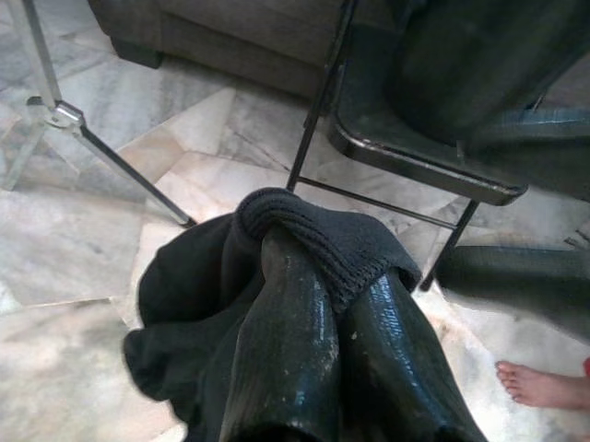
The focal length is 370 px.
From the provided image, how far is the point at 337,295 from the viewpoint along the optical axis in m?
0.064

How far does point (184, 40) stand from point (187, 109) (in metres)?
0.172

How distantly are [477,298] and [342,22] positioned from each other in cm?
67.2

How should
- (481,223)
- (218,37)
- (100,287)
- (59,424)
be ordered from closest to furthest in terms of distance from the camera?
(59,424)
(100,287)
(218,37)
(481,223)

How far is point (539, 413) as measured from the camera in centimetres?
86.1

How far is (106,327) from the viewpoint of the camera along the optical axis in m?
0.726

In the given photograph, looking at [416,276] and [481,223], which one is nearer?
[416,276]

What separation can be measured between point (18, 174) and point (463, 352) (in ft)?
3.549

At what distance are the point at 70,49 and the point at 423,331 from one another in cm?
126.8

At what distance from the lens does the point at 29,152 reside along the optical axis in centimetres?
69.5

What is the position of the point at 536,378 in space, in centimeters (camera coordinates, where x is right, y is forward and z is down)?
(56.8, 86.3, 36.6)

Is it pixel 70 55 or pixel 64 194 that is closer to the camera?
pixel 64 194

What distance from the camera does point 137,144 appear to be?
0.935 metres

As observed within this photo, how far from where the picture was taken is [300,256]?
7.1 cm

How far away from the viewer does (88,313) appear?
2.396 feet

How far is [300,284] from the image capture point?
63 millimetres

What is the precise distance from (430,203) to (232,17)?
70.9cm

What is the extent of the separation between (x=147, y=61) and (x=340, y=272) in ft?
3.789

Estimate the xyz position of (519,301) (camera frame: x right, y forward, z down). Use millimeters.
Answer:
(67, 109, 24)

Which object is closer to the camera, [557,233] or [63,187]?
[63,187]

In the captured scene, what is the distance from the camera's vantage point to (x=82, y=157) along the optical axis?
0.883 m

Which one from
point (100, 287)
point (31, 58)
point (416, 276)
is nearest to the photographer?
point (416, 276)

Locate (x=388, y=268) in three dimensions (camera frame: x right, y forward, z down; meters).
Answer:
(0.018, 0.071, 0.009)
